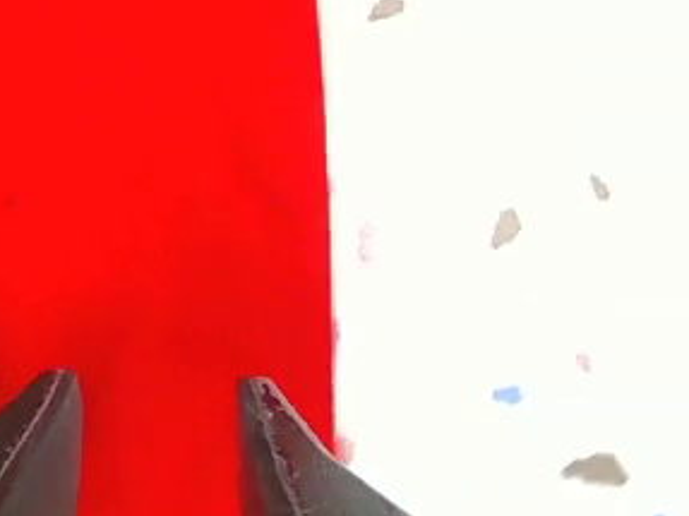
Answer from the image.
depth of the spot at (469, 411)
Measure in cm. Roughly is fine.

~24 centimetres

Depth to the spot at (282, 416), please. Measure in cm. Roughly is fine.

~12 centimetres

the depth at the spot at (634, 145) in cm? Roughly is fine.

~24 centimetres

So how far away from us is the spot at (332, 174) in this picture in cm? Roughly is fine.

~23 centimetres

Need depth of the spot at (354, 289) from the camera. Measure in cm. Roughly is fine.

~23 centimetres

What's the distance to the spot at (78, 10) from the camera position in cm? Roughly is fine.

~21 centimetres

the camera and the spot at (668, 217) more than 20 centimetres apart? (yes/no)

yes

